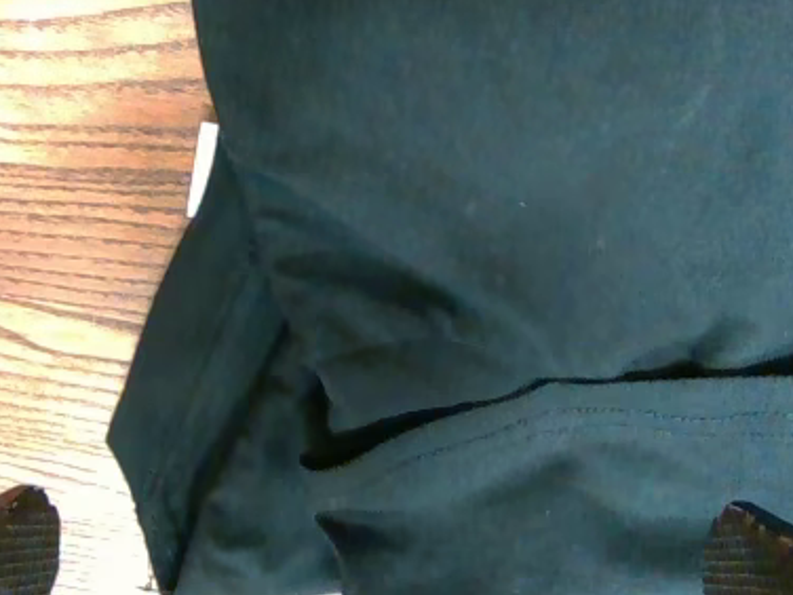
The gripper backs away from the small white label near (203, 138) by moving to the right.
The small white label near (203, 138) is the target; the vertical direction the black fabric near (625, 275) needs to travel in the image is up.
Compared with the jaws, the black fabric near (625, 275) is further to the right in the image.
